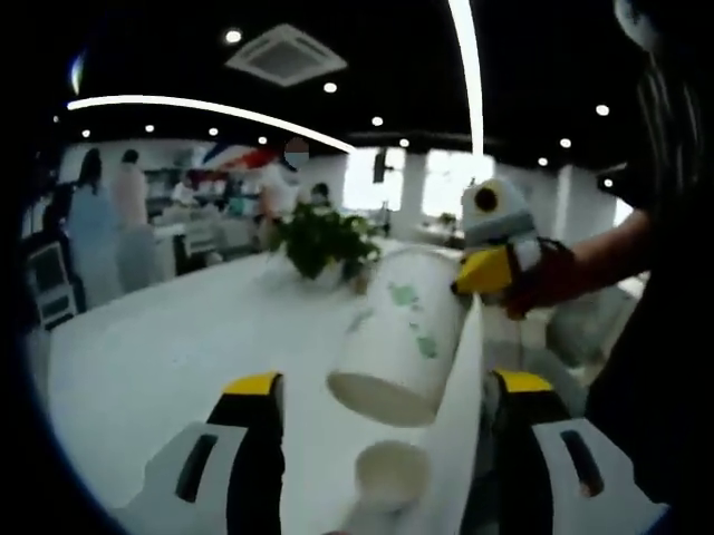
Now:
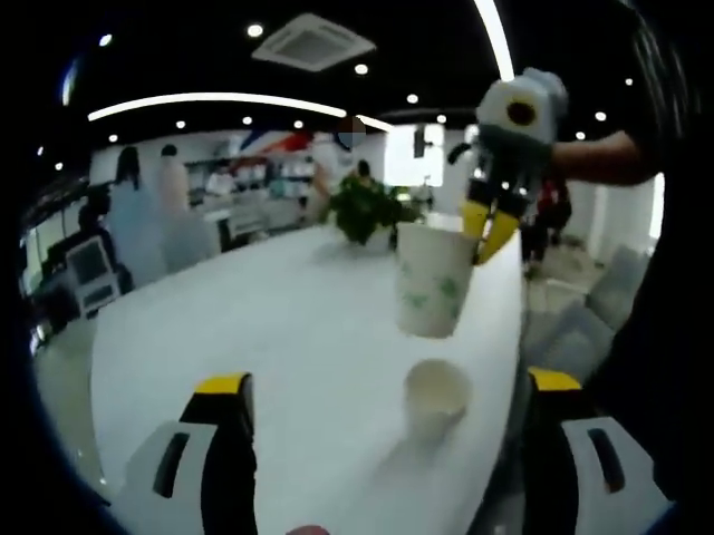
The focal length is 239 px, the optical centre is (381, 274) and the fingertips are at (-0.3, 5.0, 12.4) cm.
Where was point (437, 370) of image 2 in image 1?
[393, 452]
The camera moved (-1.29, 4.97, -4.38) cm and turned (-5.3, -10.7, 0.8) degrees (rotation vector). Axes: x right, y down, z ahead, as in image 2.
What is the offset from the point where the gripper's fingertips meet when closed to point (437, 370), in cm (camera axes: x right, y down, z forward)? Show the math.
Match in image 1: (393, 452)
Lens distortion: too large to triangulate
Depth ≈ 24.1 cm
Right of the camera ≈ 6.2 cm
Down from the camera ≈ 10.6 cm
Offset = (right, down, depth) - fingertips = (6.2, 10.6, 24.1) - (-0.3, 5.0, 12.4) = (6.5, 5.6, 11.7) cm
Is that point where the fingertips would close? no
